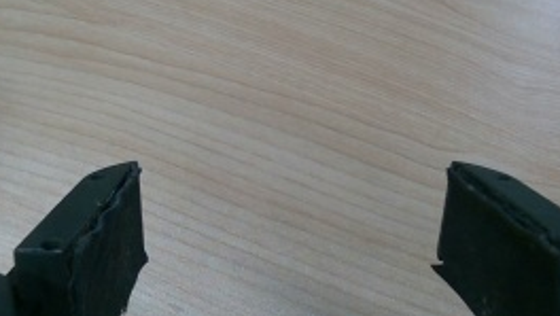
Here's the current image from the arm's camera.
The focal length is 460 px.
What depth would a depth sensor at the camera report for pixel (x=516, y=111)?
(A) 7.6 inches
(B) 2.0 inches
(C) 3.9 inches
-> A
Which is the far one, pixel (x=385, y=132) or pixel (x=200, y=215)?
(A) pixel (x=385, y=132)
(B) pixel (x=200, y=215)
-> A
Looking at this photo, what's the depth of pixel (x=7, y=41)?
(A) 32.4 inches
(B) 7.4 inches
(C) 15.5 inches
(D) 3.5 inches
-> B
